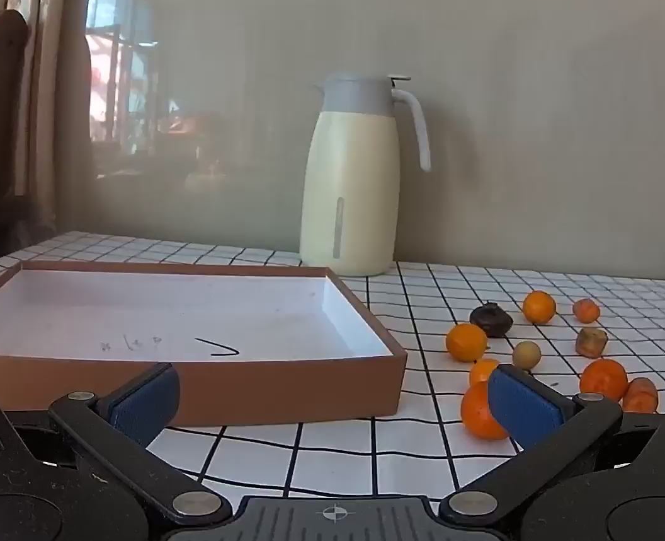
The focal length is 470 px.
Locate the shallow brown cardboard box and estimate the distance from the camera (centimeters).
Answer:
[252, 391], 28.3 centimeters

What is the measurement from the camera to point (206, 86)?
0.722 meters

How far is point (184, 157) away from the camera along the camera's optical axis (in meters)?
0.753

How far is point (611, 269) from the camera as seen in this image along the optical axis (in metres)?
0.748

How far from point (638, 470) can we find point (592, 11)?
0.854 m

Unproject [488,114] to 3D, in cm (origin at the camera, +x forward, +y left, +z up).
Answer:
(70.3, -25.3, 25.0)

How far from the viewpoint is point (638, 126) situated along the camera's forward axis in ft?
2.242

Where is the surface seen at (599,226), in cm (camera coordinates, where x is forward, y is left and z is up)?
(73.2, -47.0, 7.4)

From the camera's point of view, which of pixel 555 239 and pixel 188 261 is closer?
pixel 188 261

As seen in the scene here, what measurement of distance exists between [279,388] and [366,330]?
110 mm

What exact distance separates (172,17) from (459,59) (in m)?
0.490

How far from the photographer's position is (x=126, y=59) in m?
0.715

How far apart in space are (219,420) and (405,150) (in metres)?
0.559

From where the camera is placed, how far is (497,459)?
0.879 ft

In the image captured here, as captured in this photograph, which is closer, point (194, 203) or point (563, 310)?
point (563, 310)

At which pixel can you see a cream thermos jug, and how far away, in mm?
(352,178), 600 mm

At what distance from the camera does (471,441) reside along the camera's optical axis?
0.939 ft

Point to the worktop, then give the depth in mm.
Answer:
(311, 456), 267 mm

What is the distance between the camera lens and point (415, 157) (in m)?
0.728
